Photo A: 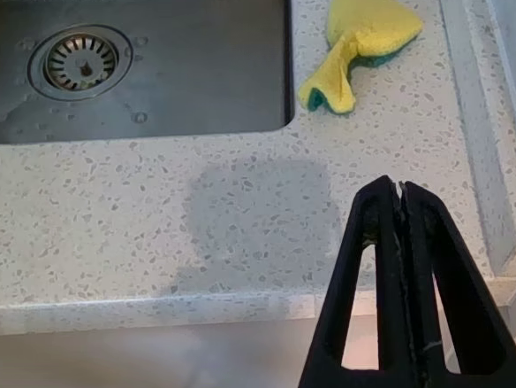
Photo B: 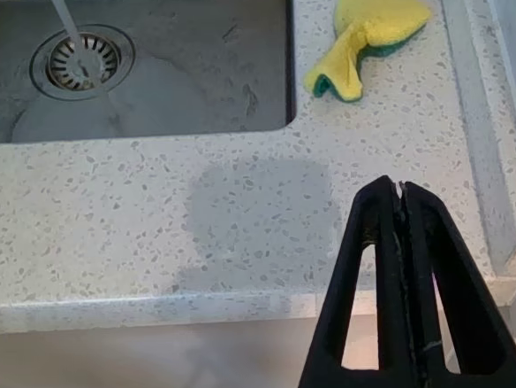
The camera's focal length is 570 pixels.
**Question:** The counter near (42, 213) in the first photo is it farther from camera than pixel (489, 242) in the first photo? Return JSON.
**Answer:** {"result": true}

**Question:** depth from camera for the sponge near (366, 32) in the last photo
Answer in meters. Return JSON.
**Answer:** {"result_m": 0.356}

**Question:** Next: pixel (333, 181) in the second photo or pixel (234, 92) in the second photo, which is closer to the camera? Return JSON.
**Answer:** {"result": "pixel (333, 181) in the second photo"}

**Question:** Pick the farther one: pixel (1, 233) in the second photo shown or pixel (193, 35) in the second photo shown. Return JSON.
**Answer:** {"result": "pixel (193, 35) in the second photo shown"}

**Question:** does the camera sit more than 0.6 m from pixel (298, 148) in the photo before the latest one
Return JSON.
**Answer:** {"result": false}

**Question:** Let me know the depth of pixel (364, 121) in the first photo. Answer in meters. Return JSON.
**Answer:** {"result_m": 0.342}

